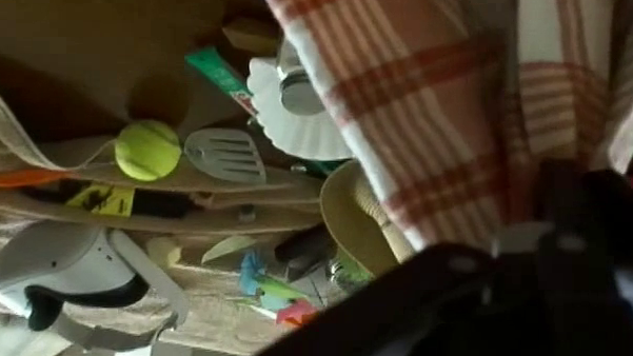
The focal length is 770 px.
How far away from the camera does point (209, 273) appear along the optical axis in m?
1.082

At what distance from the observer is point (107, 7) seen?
0.741 meters

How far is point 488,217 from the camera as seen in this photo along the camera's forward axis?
0.529 ft

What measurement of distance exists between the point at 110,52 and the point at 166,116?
105 mm

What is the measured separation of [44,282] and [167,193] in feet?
0.568

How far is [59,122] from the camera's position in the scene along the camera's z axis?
2.911 ft

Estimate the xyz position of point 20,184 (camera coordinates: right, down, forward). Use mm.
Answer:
(-320, 5, 919)

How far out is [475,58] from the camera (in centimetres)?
17.2

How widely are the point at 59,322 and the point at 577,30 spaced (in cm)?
100.2

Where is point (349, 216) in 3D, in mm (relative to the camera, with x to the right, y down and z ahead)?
(39, 44, 907)

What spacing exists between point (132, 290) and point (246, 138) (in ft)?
0.856

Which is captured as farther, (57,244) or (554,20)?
(57,244)

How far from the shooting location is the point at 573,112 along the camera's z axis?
0.158 metres

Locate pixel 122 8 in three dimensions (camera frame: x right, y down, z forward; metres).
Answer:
(-0.175, -0.156, 0.740)

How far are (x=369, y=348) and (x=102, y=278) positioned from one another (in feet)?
3.021

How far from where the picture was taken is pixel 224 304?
46.72 inches

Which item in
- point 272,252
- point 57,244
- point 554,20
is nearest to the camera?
point 554,20

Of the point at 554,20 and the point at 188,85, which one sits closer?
the point at 554,20

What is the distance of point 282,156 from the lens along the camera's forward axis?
2.954 feet

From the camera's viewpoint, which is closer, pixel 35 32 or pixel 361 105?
pixel 361 105

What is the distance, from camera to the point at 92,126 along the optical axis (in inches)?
34.99

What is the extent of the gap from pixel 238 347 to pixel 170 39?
0.699 metres

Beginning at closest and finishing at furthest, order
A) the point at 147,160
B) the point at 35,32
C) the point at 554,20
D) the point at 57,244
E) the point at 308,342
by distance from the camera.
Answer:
the point at 308,342
the point at 554,20
the point at 35,32
the point at 147,160
the point at 57,244
